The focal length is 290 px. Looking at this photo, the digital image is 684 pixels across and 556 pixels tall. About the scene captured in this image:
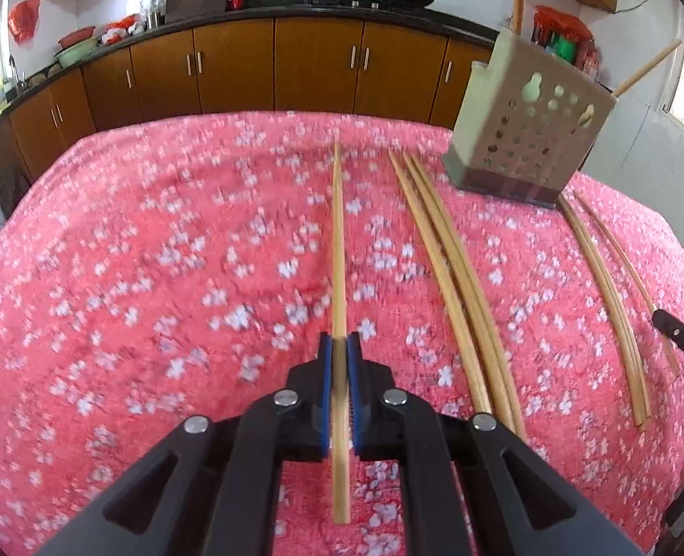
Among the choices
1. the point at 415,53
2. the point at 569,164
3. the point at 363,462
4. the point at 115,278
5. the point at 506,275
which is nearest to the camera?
the point at 363,462

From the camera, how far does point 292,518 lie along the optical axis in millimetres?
84

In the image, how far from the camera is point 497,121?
17.3 cm

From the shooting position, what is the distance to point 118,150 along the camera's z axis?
23.0 cm

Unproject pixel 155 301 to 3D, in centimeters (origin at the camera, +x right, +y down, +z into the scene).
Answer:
(-10.1, 1.3, 13.4)

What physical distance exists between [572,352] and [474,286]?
8.6 cm

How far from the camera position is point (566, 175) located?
0.204 metres

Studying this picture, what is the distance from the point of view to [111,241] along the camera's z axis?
15.5cm

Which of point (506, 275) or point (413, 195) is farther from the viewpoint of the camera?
point (413, 195)

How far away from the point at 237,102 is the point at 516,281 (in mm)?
1422

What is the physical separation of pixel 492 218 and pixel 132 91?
1693mm

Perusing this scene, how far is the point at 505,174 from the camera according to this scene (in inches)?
8.39

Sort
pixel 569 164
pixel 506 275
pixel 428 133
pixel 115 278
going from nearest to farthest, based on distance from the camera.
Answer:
pixel 115 278
pixel 506 275
pixel 569 164
pixel 428 133

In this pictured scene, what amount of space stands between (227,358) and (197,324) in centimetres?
2.5

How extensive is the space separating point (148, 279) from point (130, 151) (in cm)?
19.8

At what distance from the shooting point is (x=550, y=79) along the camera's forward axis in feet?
0.431

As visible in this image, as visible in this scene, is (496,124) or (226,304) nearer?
(226,304)

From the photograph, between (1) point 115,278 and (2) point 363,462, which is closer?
(2) point 363,462

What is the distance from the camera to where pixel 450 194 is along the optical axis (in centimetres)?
22.0

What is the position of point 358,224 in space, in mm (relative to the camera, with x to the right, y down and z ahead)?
(10, -35, 184)

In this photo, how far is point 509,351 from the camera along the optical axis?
0.454ft

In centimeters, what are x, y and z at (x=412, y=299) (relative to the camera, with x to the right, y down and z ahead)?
(3.8, 1.2, 15.4)

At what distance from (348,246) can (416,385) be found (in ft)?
0.288
